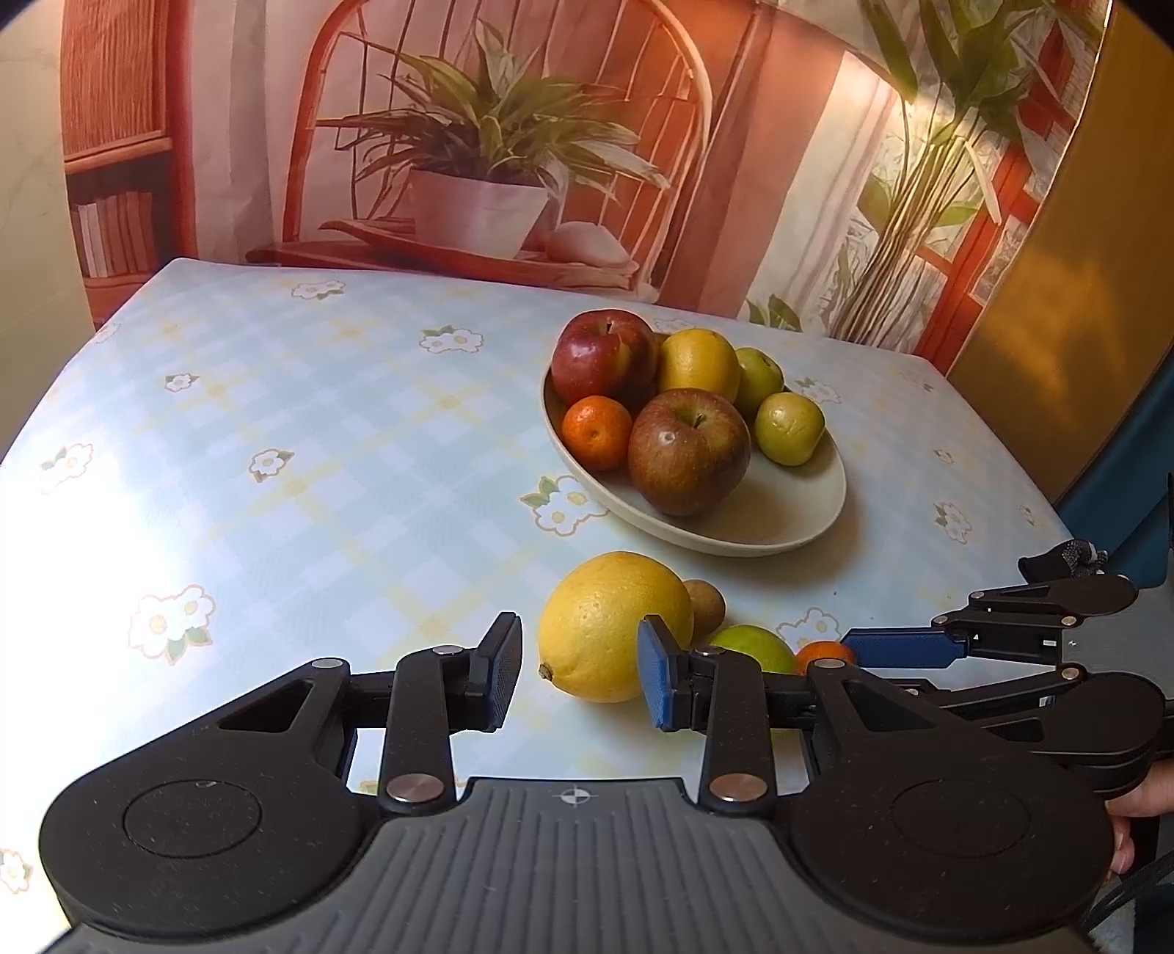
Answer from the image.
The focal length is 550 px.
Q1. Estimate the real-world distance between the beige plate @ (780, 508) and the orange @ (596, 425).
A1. Around 12.6 cm.

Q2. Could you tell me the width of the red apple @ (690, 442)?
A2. Around 6.5 cm.

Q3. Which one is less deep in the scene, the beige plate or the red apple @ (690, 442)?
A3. The red apple.

